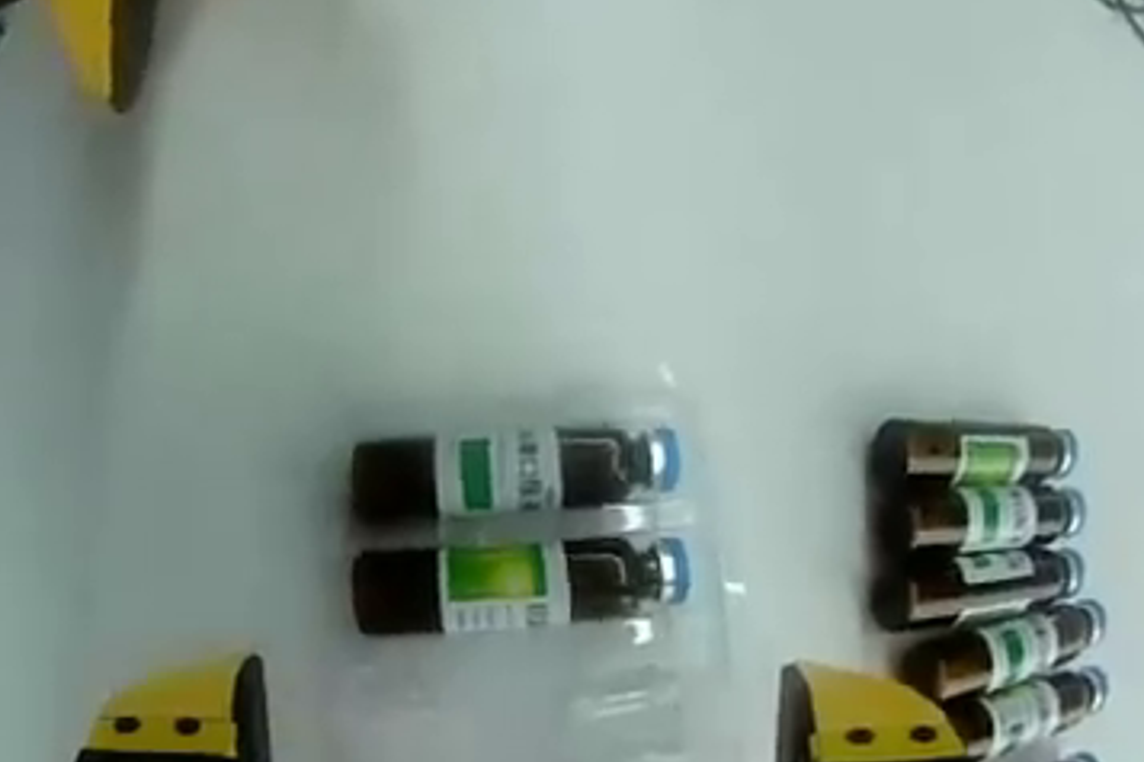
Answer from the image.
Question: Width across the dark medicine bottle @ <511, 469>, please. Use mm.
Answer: approximately 17 mm

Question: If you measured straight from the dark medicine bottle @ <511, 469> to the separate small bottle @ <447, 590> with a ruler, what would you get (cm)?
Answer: approximately 2.9 cm

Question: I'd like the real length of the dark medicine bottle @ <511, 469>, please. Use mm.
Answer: approximately 72 mm

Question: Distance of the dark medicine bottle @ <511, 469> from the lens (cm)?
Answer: approximately 13.9 cm

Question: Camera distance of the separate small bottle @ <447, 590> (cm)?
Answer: approximately 13.0 cm

